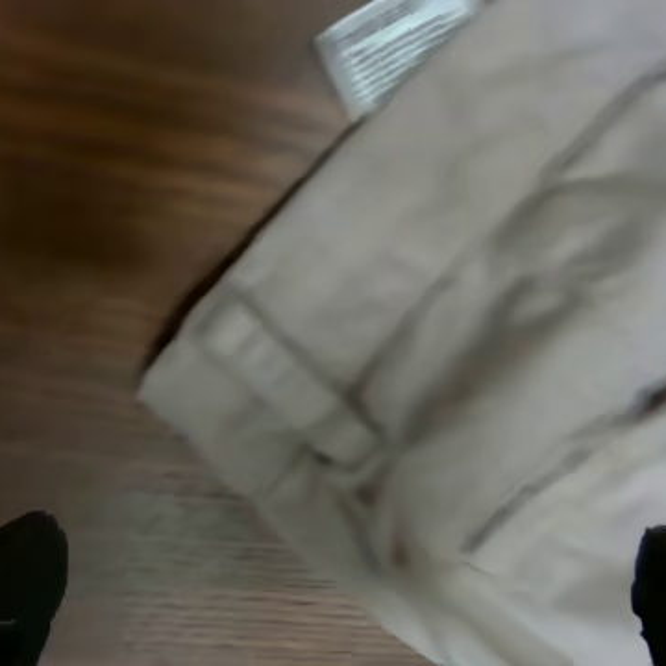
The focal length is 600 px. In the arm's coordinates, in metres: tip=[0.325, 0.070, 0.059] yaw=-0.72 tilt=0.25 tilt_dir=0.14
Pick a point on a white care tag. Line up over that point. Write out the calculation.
White care tag: at (378, 43)
Spot straight below the gripper: (309, 394)
Error right in the picture ~ 0.017 m
Error up in the picture ~ 0.087 m
Picture right, in the arm's axes = (cos(yaw), sin(yaw)) = (cos(-0.72), sin(-0.72)) = (0.752, -0.659)
Picture up, in the arm's axes = (-sin(yaw), cos(yaw)) = (0.659, 0.752)
Move = error right * picture right + error up * picture up = 0.017 * (0.752, -0.659) + 0.087 * (0.659, 0.752) = (0.070, 0.054) m
New position = tip + move = (0.325, 0.070) + (0.070, 0.054) = (0.395, 0.124) m
Distance to move = sqrt(0.070**2 + 0.054**2) = 0.088 m
Lined up to begin with (within 0.02 m)? 0.088 >= 0.02, so no
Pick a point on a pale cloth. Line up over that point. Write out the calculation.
Pale cloth: at (633, 200)
Spot straight below the gripper: (309, 394)
Error right in the picture ~ 0.088 m
Error up in the picture ~ 0.051 m
Picture right, in the arm's axes = (cos(yaw), sin(yaw)) = (cos(-0.72), sin(-0.72)) = (0.752, -0.659)
Picture up, in the arm's axes = (-sin(yaw), cos(yaw)) = (0.659, 0.752)
Move = error right * picture right + error up * picture up = 0.088 * (0.752, -0.659) + 0.051 * (0.659, 0.752) = (0.100, -0.020) m
New position = tip + move = (0.325, 0.070) + (0.100, -0.020) = (0.425, 0.050) m
Distance to move = sqrt(0.100**2 + (-0.020)**2) = 0.102 m
Lined up to begin with (within 0.02 m)? 0.102 >= 0.02, so no
